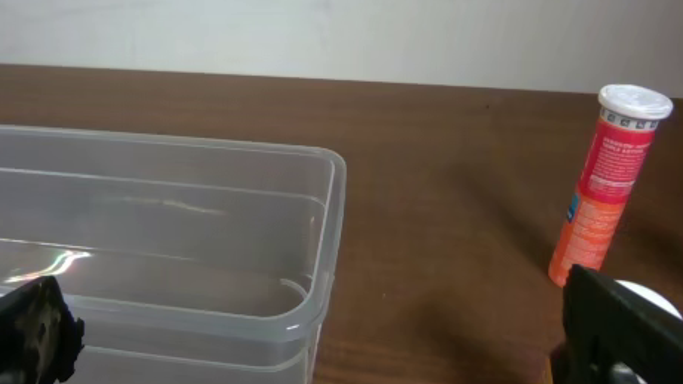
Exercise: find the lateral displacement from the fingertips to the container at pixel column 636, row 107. Best guess: 17.8 cm right.
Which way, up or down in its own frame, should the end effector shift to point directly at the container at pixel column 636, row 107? Move down.
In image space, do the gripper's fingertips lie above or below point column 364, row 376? The gripper's fingertips appear above point column 364, row 376 in the 2D image.
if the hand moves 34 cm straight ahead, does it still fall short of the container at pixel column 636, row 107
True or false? false
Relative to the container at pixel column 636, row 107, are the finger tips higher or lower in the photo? In the photo, the finger tips appear lower than the container at pixel column 636, row 107.
